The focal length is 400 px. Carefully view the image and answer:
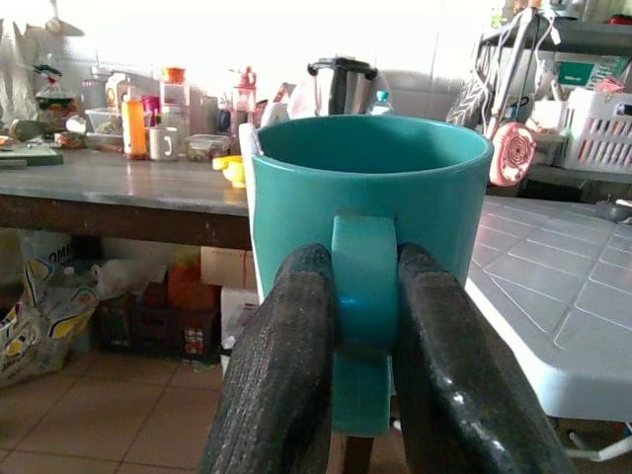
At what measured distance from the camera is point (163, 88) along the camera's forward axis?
1.11 m

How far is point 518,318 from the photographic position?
0.40 metres

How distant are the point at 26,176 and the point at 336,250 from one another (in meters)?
0.94

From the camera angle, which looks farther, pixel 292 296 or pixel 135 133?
pixel 135 133

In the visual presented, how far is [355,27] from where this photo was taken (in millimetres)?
1259

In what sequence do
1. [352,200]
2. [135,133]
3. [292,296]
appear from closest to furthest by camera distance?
1. [292,296]
2. [352,200]
3. [135,133]

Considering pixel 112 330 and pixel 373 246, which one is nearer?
pixel 373 246

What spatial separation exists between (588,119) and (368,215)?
1098mm

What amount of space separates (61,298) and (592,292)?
1.38m

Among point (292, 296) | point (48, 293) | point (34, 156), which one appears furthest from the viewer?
point (48, 293)

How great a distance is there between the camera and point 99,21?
4.154ft

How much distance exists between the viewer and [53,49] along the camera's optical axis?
1298 millimetres

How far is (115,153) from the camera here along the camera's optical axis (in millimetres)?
1109

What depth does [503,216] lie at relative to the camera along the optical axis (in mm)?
811

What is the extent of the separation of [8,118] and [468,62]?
151.4 cm

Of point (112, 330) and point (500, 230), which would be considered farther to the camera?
point (112, 330)

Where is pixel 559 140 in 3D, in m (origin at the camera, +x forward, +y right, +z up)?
(1.001, 0.610, 0.221)

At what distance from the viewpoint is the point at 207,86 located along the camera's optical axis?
4.315ft

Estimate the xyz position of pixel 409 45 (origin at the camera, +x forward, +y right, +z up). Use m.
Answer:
(1.275, 0.294, 0.586)

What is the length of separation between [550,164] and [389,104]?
0.45m

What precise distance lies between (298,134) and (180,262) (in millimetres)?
1268

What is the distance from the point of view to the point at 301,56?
50.81 inches

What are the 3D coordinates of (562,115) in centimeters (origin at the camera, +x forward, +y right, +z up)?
(101.8, 62.7, 29.1)
